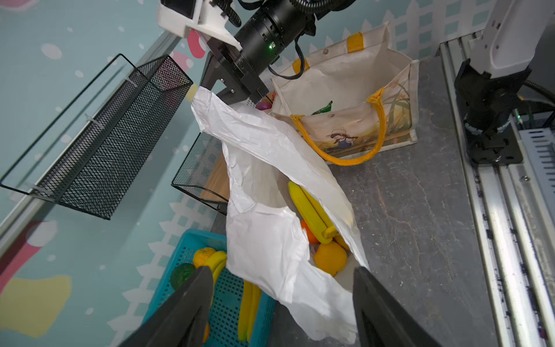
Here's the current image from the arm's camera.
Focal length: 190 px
<question>Gripper stays still; the wrinkled yellow-orange round fruit located at (330, 257) moves. Left or right in the image to align? Format: JSON</question>
<answer>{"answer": "left"}</answer>
<question>do the fingertips overshoot the wrinkled yellow-orange round fruit located at (330, 257) when the gripper goes 9 cm forward? Format: JSON</question>
<answer>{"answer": false}</answer>
<question>Does a leftward translation of the gripper move it toward the banana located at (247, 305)? Format: JSON</question>
<answer>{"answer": true}</answer>
